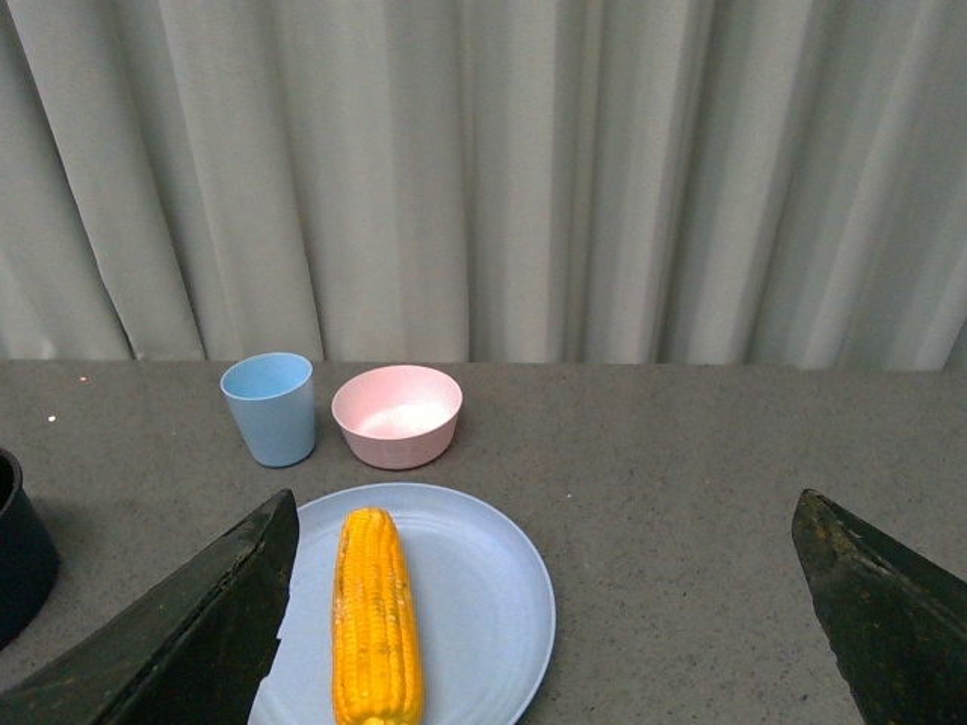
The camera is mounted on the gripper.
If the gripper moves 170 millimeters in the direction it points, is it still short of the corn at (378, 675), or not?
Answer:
no
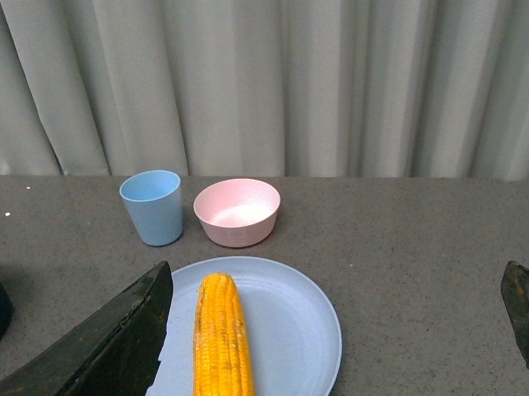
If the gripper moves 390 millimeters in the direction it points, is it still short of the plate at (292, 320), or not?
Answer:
no
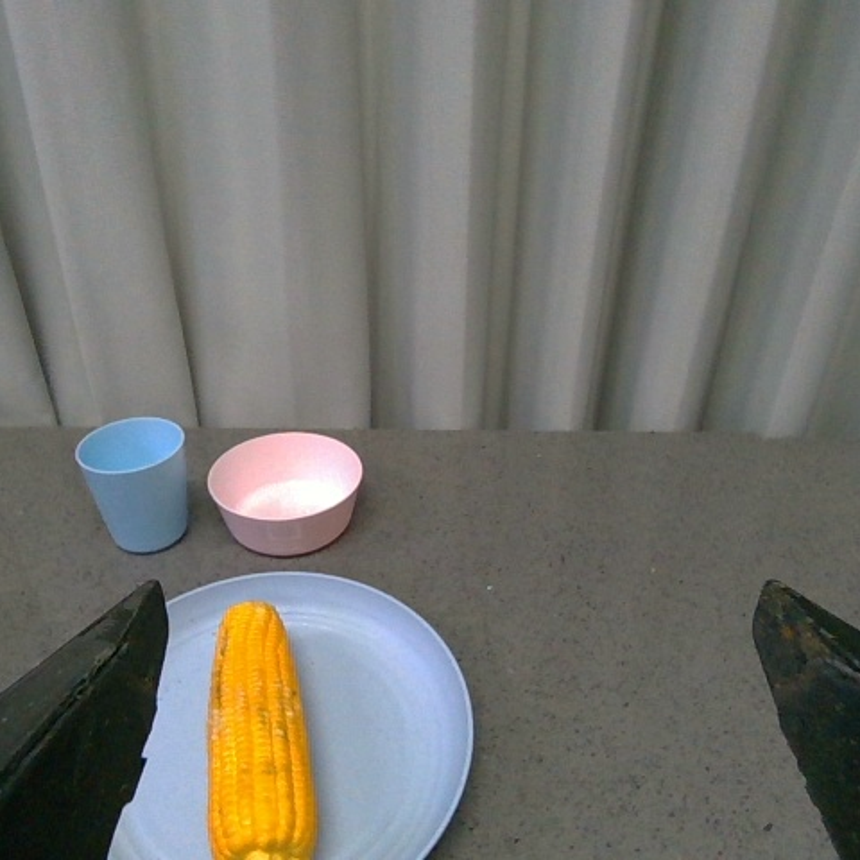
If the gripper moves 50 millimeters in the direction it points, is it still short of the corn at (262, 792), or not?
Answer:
yes
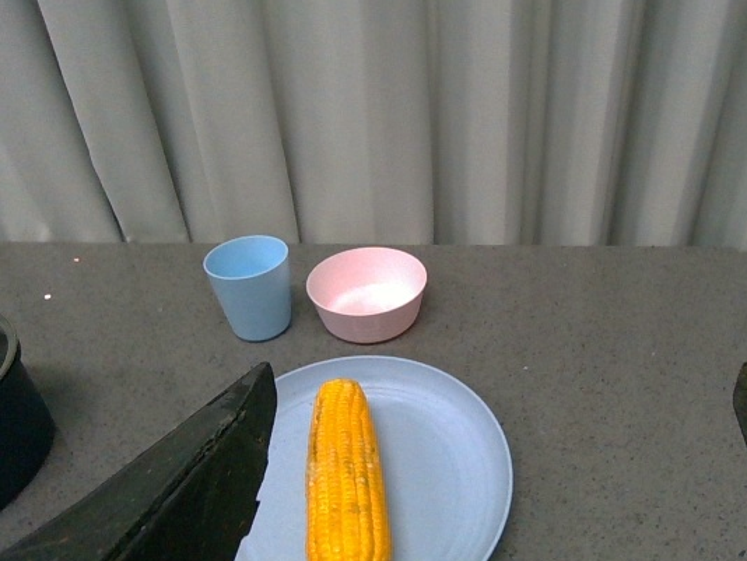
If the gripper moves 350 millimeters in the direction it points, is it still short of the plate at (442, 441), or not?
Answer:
no
